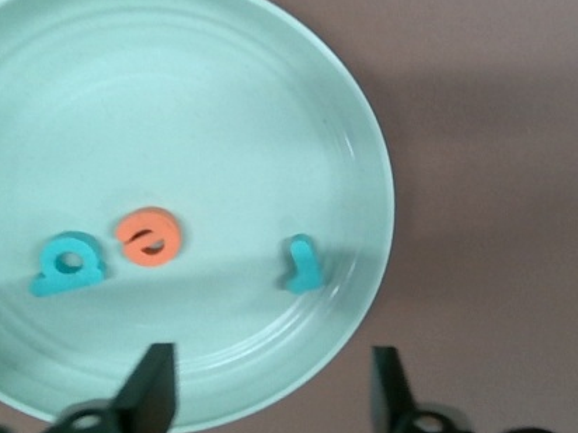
Question: From the camera, how far is the round pale mint-green plate near (x=128, y=77) (m)?
Answer: 0.215

Question: How far off is the green plate near (x=0, y=63) from whoever took this picture (m)?
Answer: 0.202

Question: From where this photo was taken, how far away is pixel (x=142, y=21) (m)?
Answer: 0.203

Question: Need the closer of pixel (x=181, y=184) and pixel (x=497, y=426) to the camera.
Answer: pixel (x=181, y=184)

Question: If I'm looking through this camera, how far away is pixel (x=253, y=152) (m)?
Answer: 0.231

Question: distance from the round pale mint-green plate near (x=128, y=77) to pixel (x=181, y=184) (m)?
Answer: 0.049

Question: What depth does the camera see pixel (x=358, y=315) at (m)?
Answer: 0.242

Question: Work out how far pixel (x=142, y=296) is from the camera's viewpoint. [m]
Answer: 0.250

